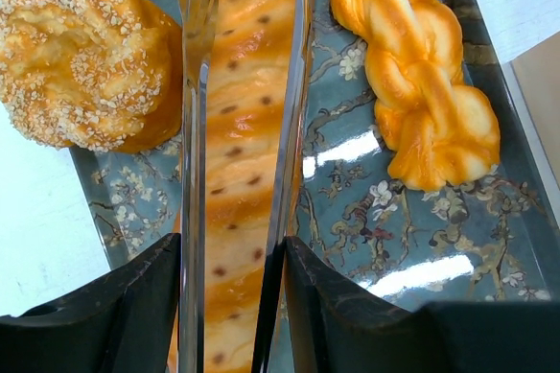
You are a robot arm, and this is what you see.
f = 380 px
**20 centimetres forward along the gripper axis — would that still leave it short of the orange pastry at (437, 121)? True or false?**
False.

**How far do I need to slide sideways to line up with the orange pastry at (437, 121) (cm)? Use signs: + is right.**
+12.3

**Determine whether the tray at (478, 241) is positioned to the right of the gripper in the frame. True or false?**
True.

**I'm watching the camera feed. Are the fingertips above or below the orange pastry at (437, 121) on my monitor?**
Below.

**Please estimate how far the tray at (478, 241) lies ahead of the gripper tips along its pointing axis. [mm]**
61

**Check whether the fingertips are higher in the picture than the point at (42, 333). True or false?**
True.

